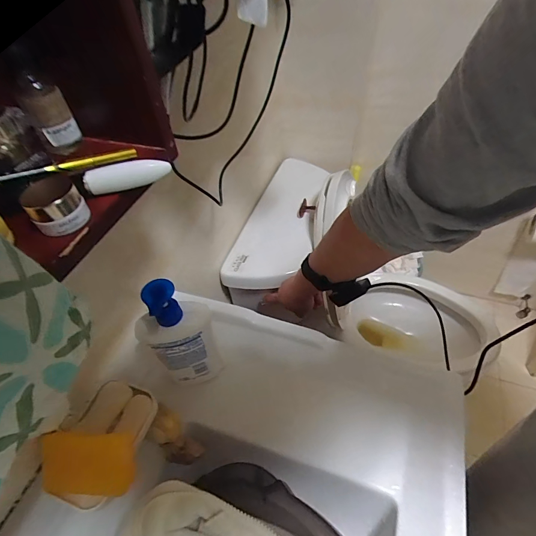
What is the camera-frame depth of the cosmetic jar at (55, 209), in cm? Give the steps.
Edges: (37, 180), (73, 233)
Physical size across the line of sight ≈ 4.5 cm
Size in the image = sqrt((73 - 37)^2 + (233 - 180)^2) = 64 px
Focal length ≈ 330 px
Distance from the camera = focal length * physical size / size in the image = 330 * 4.5 / 64 = 23.2 cm
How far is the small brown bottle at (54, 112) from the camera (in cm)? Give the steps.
Edges: (22, 71), (72, 147)
Physical size across the line of sight ≈ 8.0 cm
Size in the image = sqrt((72 - 22)^2 + (147 - 71)^2) = 91 px
Distance from the camera = focal length * physical size / size in the image = 330 * 8.0 / 91 = 29.0 cm
